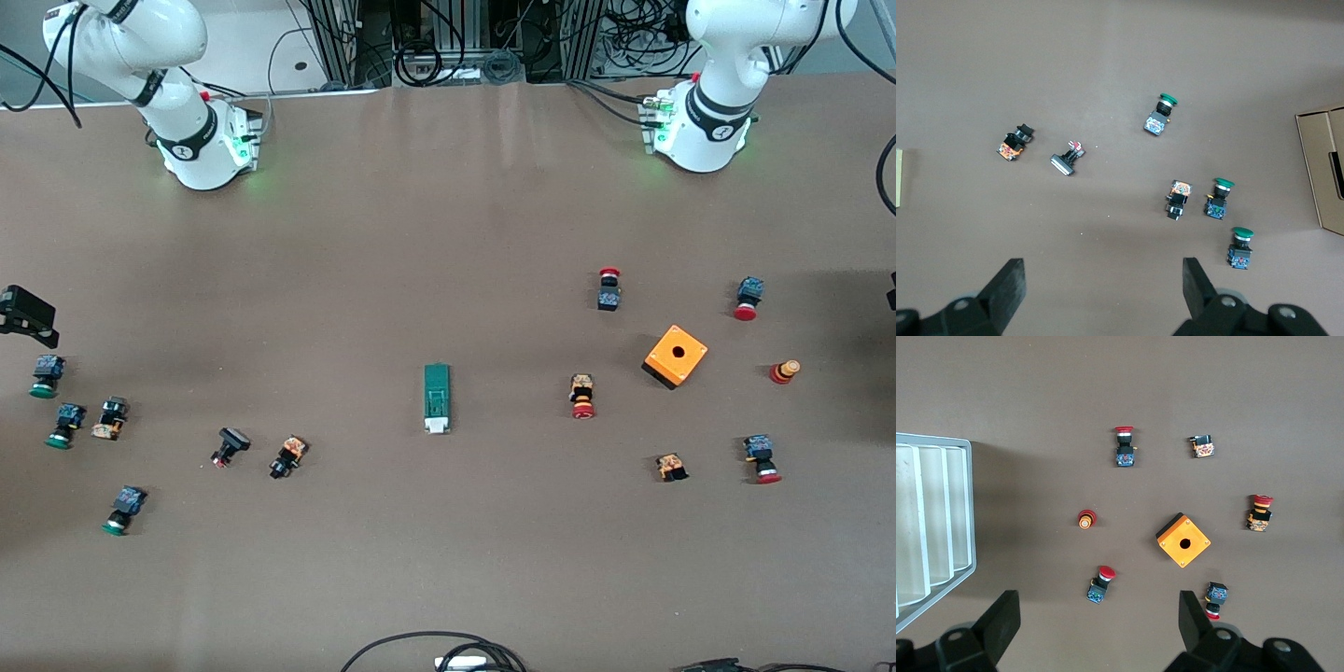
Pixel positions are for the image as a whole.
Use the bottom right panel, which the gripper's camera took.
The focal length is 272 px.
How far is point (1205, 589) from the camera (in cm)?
62.5
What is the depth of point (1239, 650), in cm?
10.1
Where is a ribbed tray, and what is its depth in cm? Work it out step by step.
Location: (938, 533)
Opposite edges: (936, 437), (936, 601)
Size in the image = 601 - 437 = 164 px
Physical size ~ 28.5 cm
Depth = focal length * physical size / size in the image = 272 * 28.5 / 164 = 47.3 cm
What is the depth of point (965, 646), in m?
0.101
